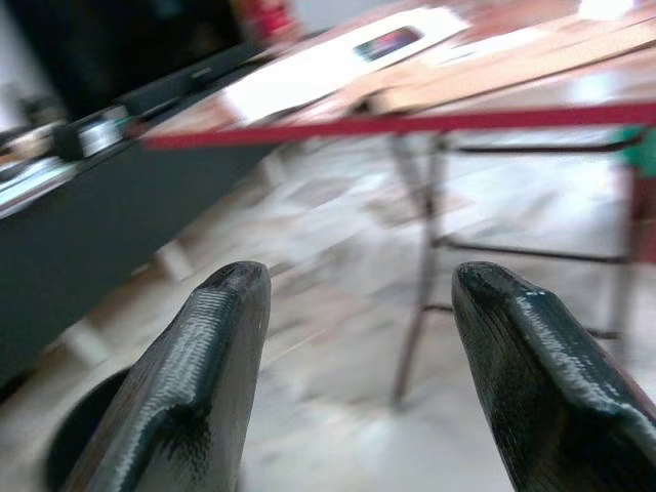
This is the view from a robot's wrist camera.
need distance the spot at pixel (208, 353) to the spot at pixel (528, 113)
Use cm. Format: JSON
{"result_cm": 31.8}
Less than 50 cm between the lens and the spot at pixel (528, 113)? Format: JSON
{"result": true}
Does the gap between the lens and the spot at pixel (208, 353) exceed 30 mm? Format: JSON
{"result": true}
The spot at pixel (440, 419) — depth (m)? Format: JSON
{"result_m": 0.846}
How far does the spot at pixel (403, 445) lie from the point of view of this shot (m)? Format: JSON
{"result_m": 0.825}
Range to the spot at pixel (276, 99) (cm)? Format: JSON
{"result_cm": 46.2}
